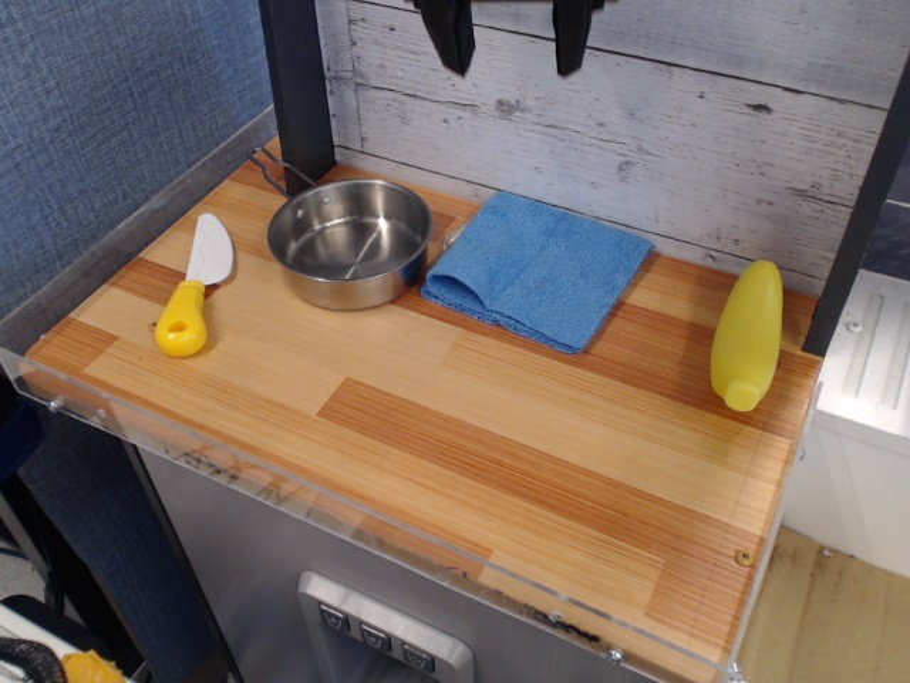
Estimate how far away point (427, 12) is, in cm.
40.3
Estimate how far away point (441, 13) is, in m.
0.40
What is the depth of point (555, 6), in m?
0.39
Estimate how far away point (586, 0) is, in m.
0.38
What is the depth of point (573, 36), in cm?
39.7
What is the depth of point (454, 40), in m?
0.41
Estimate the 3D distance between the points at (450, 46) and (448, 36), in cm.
0.6
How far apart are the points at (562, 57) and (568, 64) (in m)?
0.005
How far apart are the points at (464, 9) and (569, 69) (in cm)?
6.1
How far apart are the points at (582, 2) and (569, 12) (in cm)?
0.8
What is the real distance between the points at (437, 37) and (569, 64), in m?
0.07
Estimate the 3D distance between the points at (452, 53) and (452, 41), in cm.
0.8
